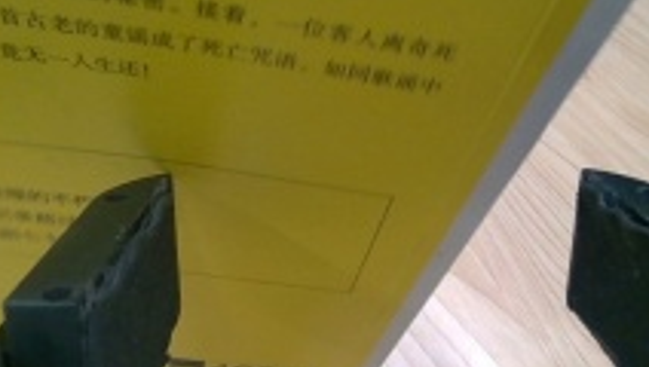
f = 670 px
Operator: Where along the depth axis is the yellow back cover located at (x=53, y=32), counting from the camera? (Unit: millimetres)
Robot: 103 mm
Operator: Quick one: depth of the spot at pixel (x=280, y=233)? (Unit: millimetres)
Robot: 141 mm
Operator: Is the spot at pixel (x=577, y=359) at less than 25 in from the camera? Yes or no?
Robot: yes
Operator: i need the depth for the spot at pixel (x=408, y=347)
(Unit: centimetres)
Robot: 25.4 cm
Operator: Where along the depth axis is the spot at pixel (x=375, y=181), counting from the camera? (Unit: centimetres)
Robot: 13.0 cm
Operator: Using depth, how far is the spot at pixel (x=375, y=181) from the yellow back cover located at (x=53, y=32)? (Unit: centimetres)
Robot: 6.3 cm
